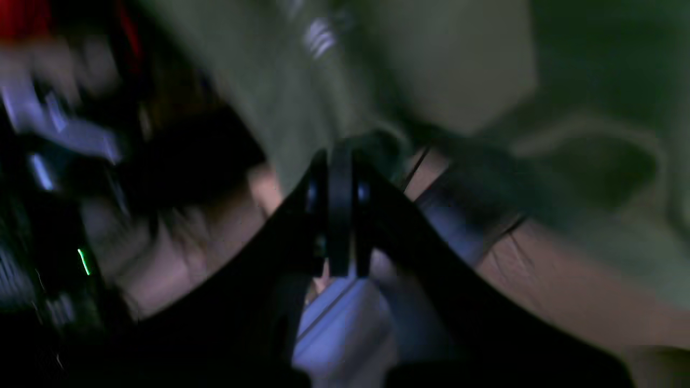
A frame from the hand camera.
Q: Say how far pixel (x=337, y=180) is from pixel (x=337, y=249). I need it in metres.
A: about 0.02 metres
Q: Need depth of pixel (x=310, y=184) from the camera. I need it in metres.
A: about 0.09 metres
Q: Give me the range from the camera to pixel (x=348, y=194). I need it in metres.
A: about 0.09 metres
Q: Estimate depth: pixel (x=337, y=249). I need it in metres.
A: about 0.09 metres
